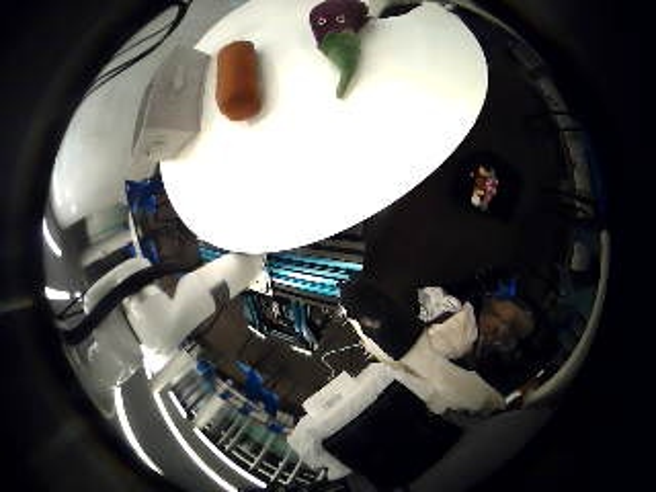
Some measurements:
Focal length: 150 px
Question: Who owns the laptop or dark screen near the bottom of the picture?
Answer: The photo cannot show who owns it.

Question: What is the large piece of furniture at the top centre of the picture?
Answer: A white table.

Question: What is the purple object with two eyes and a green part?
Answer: A toy resembling an eggplant.

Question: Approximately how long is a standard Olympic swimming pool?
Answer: Fifty metres.

Question: Can you measure the round white table located at x=339, y=154 to pixel x=218, y=341, in centimeters? Just the number.
Answer: 412.5

Question: which one is more distant the round white table located at x=339, y=154 or pixel x=195, y=283
Answer: pixel x=195, y=283

Question: Looking at this photo, what's the depth of pixel x=398, y=265, in centimeters? Just the number.
Answer: 96.2

Question: Would you say pixel x=331, y=218 lies more than 49cm from where the camera is? Reply YES or NO.
Answer: NO

